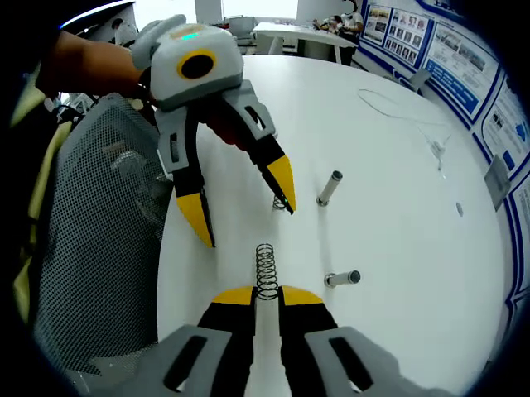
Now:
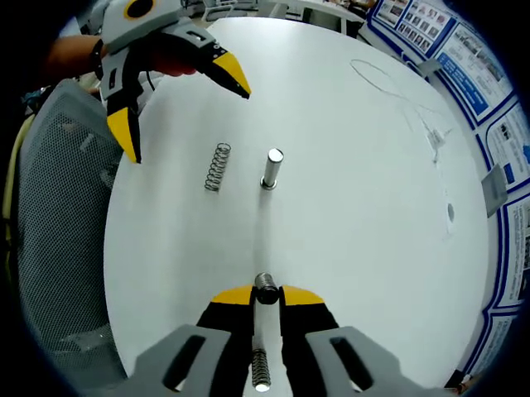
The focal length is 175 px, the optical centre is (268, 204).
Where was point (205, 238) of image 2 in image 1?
[278, 249]
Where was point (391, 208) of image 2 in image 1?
[411, 211]
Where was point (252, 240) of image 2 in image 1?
[317, 247]
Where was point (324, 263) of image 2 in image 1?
[372, 259]
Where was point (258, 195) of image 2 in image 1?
[316, 211]
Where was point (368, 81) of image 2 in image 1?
[375, 109]
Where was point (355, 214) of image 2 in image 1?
[387, 219]
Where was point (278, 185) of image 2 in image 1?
[330, 202]
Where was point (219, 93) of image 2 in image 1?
hidden
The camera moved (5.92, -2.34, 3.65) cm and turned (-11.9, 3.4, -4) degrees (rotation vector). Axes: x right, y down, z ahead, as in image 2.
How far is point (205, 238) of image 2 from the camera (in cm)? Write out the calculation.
In image 1: (278, 249)
Lens distortion: small
Corrected for the turn = (278, 249) rotated by (11.9, -3.4, 4) degrees = (266, 212)
Parallax in x = 266 - 205 = 61 px
Pixels from centre = 266 - 268 = -2 px
Depth = (focal length * move right - pixels from centre * move ahead) / parallax = (175 * 5.92 - (-2) * 3.65) / 61 = (1036 - (-7.3)) / 61 = 1043.3 / 61 = 17.1 cm
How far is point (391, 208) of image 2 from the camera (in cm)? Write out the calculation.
In image 1: (411, 211)
Lens distortion: too large to triangulate
Depth: about 19.5 cm
